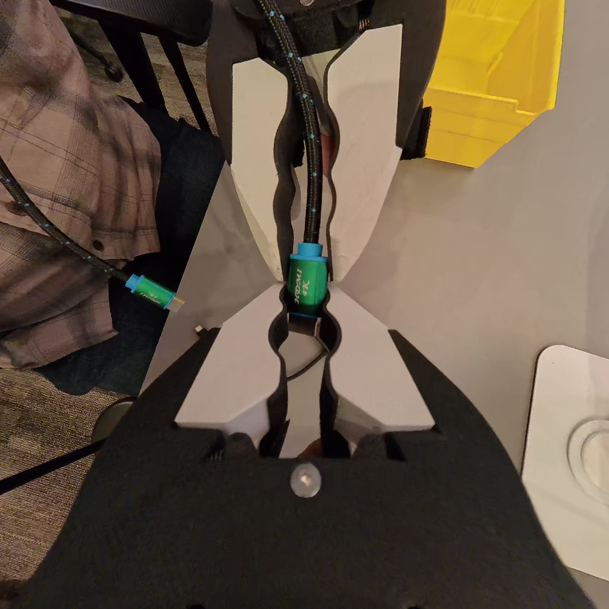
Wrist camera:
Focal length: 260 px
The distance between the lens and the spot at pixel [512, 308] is 322 millimeters.
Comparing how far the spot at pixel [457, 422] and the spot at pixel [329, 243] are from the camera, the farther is the spot at pixel [329, 243].
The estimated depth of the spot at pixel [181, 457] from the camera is 57 millimeters.
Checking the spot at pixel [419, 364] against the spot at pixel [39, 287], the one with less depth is the spot at pixel [419, 364].
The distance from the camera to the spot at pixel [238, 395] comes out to 70 millimeters.
